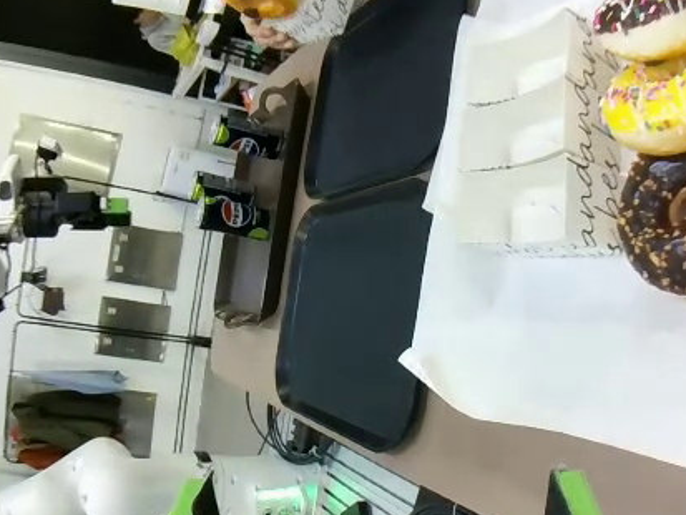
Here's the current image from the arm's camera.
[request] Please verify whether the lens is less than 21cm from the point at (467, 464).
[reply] No
